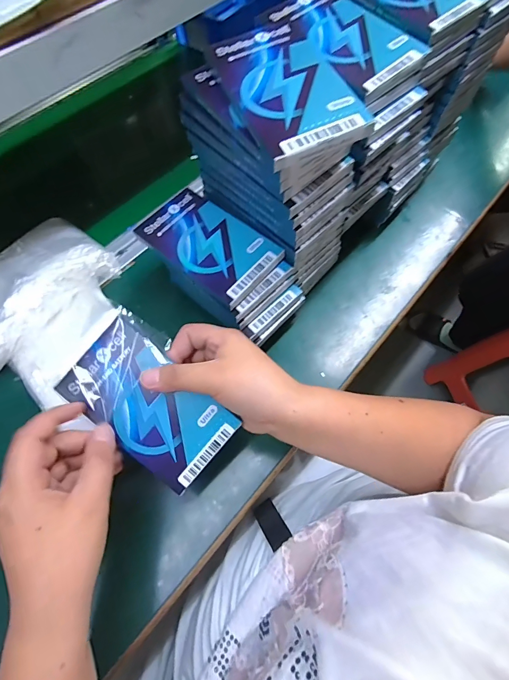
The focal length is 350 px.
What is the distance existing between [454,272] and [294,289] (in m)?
1.002

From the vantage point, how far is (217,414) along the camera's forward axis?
0.285 m

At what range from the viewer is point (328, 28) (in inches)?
11.83

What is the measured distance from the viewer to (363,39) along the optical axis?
0.294 meters

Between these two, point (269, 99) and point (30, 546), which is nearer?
point (30, 546)

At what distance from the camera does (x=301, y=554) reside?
0.996 ft

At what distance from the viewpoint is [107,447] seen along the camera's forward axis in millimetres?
261

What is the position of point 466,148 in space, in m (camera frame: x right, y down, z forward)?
(0.330, -0.298, 0.548)

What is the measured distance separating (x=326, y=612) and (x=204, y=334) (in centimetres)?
20.6

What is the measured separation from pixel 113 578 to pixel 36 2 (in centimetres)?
47.2

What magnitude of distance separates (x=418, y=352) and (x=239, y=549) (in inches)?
39.95

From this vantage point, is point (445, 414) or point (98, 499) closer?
point (98, 499)

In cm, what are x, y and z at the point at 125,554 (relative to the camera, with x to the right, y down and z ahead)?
(-12.5, 20.7, 34.1)

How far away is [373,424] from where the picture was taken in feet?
0.932

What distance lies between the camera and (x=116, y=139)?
77.3 cm

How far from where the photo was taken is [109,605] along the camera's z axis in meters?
0.311

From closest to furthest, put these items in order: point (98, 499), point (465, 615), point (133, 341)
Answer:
point (465, 615) → point (98, 499) → point (133, 341)

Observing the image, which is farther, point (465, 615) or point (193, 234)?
point (193, 234)

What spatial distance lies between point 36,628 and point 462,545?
24.6 cm

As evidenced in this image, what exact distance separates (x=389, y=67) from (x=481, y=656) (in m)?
0.377

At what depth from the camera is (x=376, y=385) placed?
48.07 inches

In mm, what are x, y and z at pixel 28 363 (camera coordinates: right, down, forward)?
(-238, 24, 372)

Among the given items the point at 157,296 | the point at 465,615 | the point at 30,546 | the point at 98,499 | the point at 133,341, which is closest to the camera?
the point at 465,615
